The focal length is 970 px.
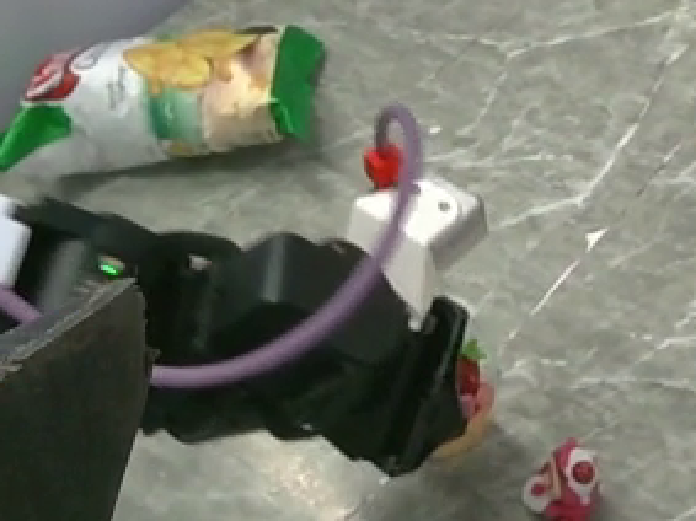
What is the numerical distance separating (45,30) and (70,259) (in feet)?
1.955

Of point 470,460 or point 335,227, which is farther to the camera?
point 335,227

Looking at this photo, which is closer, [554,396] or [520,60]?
[554,396]

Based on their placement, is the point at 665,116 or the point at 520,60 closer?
the point at 665,116

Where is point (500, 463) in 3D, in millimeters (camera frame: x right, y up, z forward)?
(101, -133, 640)

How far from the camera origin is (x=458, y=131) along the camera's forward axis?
2.694ft

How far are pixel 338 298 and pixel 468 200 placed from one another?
0.412ft

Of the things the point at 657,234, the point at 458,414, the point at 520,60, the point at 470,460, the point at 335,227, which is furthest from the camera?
the point at 520,60

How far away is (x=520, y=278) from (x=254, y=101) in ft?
0.822

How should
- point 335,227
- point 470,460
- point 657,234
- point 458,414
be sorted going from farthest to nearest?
point 335,227 > point 657,234 > point 470,460 > point 458,414

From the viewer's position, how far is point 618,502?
0.610 m

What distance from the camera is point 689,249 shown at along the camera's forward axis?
2.324ft

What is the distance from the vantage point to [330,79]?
88.8 cm

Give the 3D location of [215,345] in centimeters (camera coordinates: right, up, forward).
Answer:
(-5.3, -3.4, 40.9)

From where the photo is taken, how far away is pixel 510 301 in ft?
2.336

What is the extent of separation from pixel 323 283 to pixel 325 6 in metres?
0.611

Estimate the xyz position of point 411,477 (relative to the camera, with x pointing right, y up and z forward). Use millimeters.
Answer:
(43, -142, 647)

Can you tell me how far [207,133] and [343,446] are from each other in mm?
349

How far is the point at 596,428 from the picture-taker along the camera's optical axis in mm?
641

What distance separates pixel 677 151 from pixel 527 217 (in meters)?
0.140

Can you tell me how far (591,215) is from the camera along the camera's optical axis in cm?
74.5

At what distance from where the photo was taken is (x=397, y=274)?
0.476m

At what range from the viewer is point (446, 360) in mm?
507
